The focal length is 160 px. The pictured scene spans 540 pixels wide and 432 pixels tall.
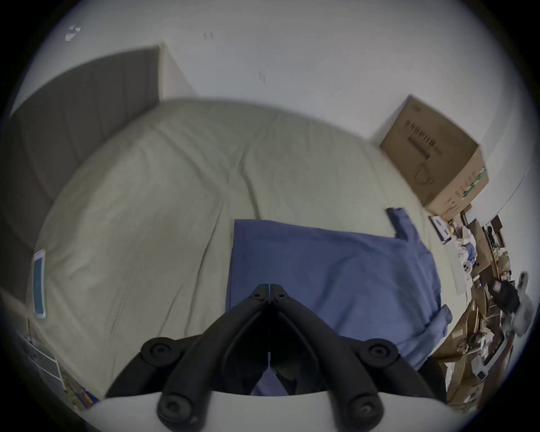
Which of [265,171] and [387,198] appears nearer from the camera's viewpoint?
[265,171]

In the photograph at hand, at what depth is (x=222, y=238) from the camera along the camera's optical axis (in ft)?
0.810

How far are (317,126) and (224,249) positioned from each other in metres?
0.737

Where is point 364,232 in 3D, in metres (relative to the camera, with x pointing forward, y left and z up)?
(0.336, -0.225, -0.037)

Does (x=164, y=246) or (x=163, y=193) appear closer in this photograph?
(x=164, y=246)

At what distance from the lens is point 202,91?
0.672 m

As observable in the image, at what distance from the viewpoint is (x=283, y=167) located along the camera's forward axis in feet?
1.304

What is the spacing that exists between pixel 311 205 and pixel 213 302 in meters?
0.266

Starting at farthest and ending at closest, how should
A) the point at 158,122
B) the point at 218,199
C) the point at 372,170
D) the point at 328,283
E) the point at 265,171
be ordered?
1. the point at 372,170
2. the point at 158,122
3. the point at 265,171
4. the point at 218,199
5. the point at 328,283

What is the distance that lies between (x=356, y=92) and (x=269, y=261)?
1.042m

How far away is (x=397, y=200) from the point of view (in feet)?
1.614

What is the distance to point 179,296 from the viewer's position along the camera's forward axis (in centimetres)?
17.9

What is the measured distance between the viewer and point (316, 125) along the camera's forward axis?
701 millimetres

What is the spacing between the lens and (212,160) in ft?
1.154

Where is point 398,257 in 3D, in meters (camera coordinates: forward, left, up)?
(0.321, -0.335, -0.106)

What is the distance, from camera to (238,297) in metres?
0.199

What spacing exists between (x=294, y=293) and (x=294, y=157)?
365 millimetres

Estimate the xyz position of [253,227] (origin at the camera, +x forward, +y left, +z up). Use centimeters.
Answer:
(27.0, 2.9, -1.9)

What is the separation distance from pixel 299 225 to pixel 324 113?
860mm

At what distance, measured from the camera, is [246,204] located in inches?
11.71

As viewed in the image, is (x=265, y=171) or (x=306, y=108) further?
(x=306, y=108)

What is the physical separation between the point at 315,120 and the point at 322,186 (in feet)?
2.026

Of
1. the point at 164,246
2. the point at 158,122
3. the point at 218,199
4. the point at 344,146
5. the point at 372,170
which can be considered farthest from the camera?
the point at 344,146
